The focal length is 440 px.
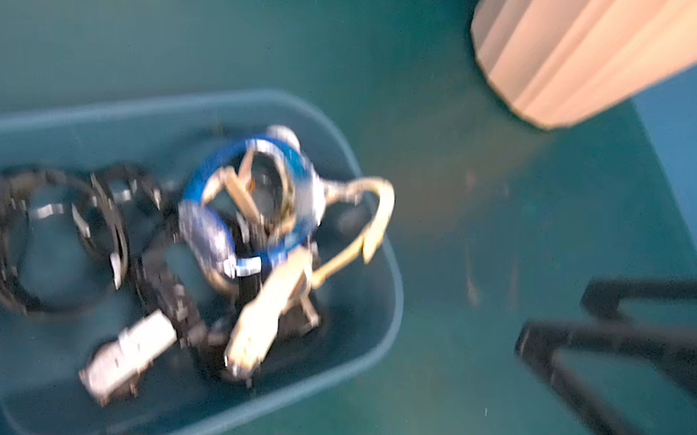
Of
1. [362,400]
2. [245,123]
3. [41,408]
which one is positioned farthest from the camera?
[362,400]

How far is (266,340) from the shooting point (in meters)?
0.228

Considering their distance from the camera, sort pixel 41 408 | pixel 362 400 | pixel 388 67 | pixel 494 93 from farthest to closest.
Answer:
1. pixel 494 93
2. pixel 388 67
3. pixel 362 400
4. pixel 41 408

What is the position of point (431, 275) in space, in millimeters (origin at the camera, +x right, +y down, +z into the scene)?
(61, 45, 373)

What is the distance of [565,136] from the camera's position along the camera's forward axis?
53.4cm

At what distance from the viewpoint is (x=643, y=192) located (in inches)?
22.61

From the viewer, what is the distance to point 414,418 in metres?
0.317

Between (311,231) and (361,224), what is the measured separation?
0.146 ft

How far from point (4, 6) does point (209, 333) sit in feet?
0.787

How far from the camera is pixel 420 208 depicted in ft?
1.284

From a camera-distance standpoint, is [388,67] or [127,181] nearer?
[127,181]

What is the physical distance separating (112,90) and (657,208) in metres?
0.562

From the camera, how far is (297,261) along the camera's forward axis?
245mm

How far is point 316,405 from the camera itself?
0.280 meters

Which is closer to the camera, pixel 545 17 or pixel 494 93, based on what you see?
pixel 545 17

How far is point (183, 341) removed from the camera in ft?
0.691

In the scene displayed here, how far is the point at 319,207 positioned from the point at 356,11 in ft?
0.812

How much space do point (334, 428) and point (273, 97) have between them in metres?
0.199

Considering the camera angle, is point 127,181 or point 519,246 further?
point 519,246

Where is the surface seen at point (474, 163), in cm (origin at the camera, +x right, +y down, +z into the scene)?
(10.4, -4.0, 44.6)

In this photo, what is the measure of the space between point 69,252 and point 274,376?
5.58 inches

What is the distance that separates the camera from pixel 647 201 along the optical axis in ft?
1.874

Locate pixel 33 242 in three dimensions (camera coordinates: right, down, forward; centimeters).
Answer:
(-17.5, 1.1, 21.5)
